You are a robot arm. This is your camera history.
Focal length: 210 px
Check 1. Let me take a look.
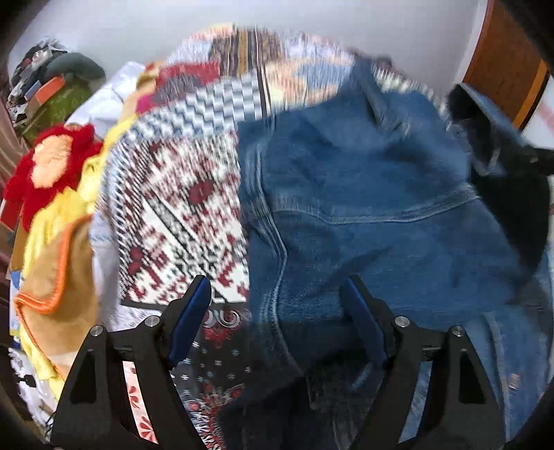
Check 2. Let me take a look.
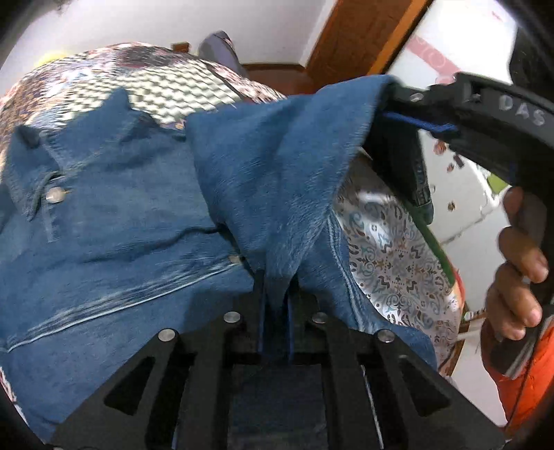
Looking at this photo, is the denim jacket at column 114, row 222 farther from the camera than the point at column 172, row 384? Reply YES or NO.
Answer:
YES
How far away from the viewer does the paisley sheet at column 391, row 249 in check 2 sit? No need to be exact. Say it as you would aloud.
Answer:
two hundred seven millimetres
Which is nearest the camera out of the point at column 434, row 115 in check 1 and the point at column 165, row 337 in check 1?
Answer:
the point at column 165, row 337 in check 1
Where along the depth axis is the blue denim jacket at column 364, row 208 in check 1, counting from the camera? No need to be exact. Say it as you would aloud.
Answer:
one hundred seventy-two millimetres
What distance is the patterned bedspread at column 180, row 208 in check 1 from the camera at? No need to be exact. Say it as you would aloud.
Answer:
two hundred twenty-two millimetres
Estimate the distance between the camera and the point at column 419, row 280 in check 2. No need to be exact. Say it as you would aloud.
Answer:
one hundred ninety-four millimetres
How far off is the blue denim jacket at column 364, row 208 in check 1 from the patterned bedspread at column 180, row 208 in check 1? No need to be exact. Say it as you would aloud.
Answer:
one hundred ninety-one millimetres
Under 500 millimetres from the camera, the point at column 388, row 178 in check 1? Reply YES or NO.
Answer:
YES
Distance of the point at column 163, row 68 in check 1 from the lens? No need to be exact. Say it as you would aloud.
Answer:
three hundred fifty-seven millimetres
